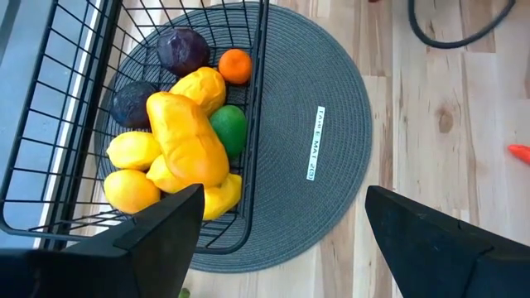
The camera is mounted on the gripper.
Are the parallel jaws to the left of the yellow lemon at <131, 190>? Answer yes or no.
no
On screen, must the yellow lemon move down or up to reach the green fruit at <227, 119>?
up
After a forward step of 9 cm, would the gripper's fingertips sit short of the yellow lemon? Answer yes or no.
yes
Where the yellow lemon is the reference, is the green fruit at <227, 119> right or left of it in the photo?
right
